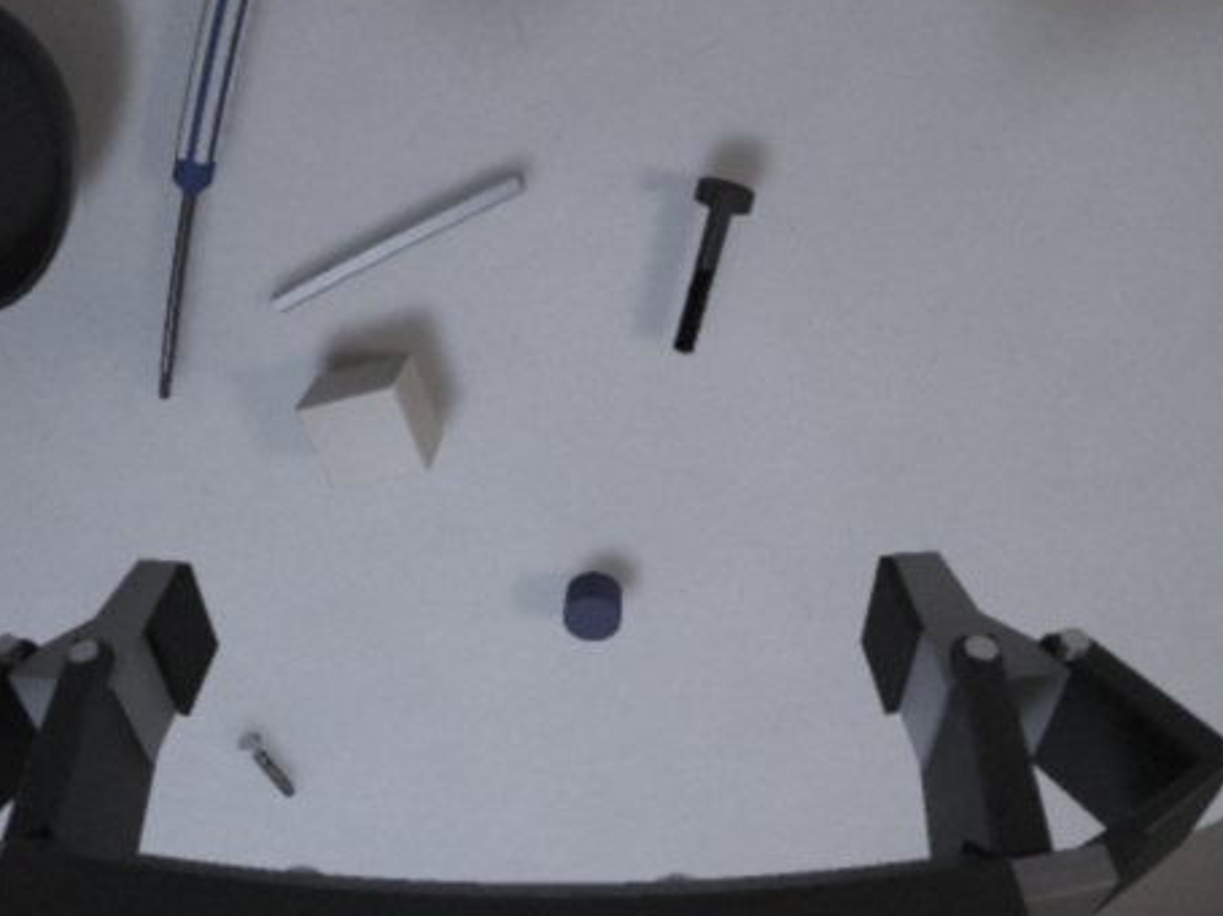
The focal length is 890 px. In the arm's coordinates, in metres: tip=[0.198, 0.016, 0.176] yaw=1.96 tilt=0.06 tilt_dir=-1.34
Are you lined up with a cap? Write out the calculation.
Cap: pixel (593, 607)
Going straight down, the gripper lands at: (577, 326)
Offset right in the image ≈ 0.004 m
Offset up in the image ≈ -0.086 m
Image right, in the arm's axes = (cos(yaw), sin(yaw)) = (cos(1.96), sin(1.96)) = (-0.379, 0.925)
Image up, in the arm's axes = (-sin(yaw), cos(yaw)) = (-0.925, -0.379)
Move = offset right × image right + offset up × image up = 0.004 × (-0.379, 0.925) + (-0.086) × (-0.925, -0.379) = (0.078, 0.036) m
Goal = tip + move = (0.198, 0.016) + (0.078, 0.036) = (0.276, 0.052) m
Length of the move = √(0.078² + 0.036²) = 0.086 m
Lined up (within 0.02 m)? 0.086 ≥ 0.02, so no
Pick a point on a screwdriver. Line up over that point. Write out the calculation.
Screwdriver: pixel (211, 90)
Going straight down, the gripper lands at: (577, 326)
Offset right in the image ≈ -0.088 m
Offset up in the image ≈ 0.070 m
Image right, in the arm's axes = (cos(yaw), sin(yaw)) = (cos(1.96), sin(1.96)) = (-0.379, 0.925)
Image up, in the arm's axes = (-sin(yaw), cos(yaw)) = (-0.925, -0.379)
Move = offset right × image right + offset up × image up = -0.088 × (-0.379, 0.925) + 0.070 × (-0.925, -0.379) = (-0.031, -0.108) m
Goal = tip + move = (0.198, 0.016) + (-0.031, -0.108) = (0.167, -0.092) m
Length of the move = √((-0.031)² + (-0.108)²) = 0.112 m
Already lined up (within 0.02 m)? 0.112 ≥ 0.02, so no
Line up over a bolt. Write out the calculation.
Bolt: pixel (712, 238)
Going straight down, the gripper lands at: (577, 326)
Offset right in the image ≈ 0.034 m
Offset up in the image ≈ 0.027 m
Image right, in the arm's axes = (cos(yaw), sin(yaw)) = (cos(1.96), sin(1.96)) = (-0.379, 0.925)
Image up, in the arm's axes = (-sin(yaw), cos(yaw)) = (-0.925, -0.379)
Move = offset right × image right + offset up × image up = 0.034 × (-0.379, 0.925) + 0.027 × (-0.925, -0.379) = (-0.038, 0.021) m
Goal = tip + move = (0.198, 0.016) + (-0.038, 0.021) = (0.160, 0.037) m
Length of the move = √((-0.038)² + 0.021²) = 0.043 m
Already lined up (within 0.02 m)? 0.043 ≥ 0.02, so no
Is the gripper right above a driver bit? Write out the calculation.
Driver bit: pixel (400, 241)
Going straight down, the gripper lands at: (577, 326)
Offset right in the image ≈ -0.044 m
Offset up in the image ≈ 0.025 m
Image right, in the arm's axes = (cos(yaw), sin(yaw)) = (cos(1.96), sin(1.96)) = (-0.379, 0.925)
Image up, in the arm's axes = (-sin(yaw), cos(yaw)) = (-0.925, -0.379)
Move = offset right × image right + offset up × image up = -0.044 × (-0.379, 0.925) + 0.025 × (-0.925, -0.379) = (-0.006, -0.050) m
Goal = tip + move = (0.198, 0.016) + (-0.006, -0.050) = (0.192, -0.034) m
Length of the move = √((-0.006)² + (-0.050)²) = 0.050 m
Lined up (within 0.02 m)? 0.050 ≥ 0.02, so no
